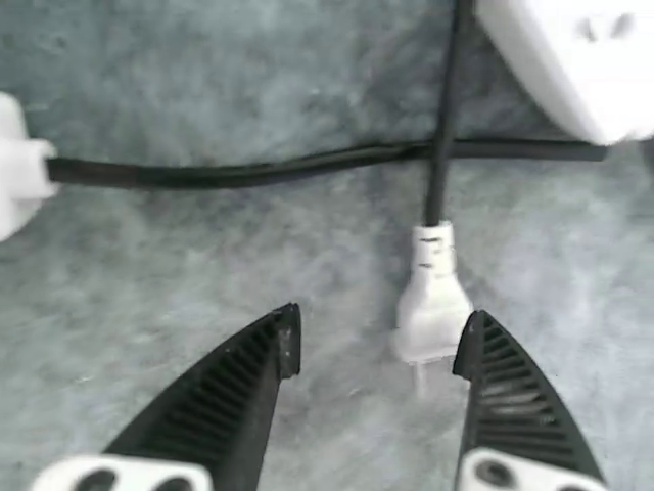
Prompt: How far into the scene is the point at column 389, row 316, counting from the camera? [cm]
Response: approximately 13.5 cm

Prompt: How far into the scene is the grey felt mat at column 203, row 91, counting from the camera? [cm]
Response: approximately 10.6 cm

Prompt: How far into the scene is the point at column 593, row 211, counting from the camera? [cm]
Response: approximately 13.3 cm

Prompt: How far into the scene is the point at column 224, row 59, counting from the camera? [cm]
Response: approximately 10.4 cm

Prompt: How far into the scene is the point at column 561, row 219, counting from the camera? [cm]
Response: approximately 13.2 cm

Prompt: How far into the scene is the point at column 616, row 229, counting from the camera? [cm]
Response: approximately 13.6 cm

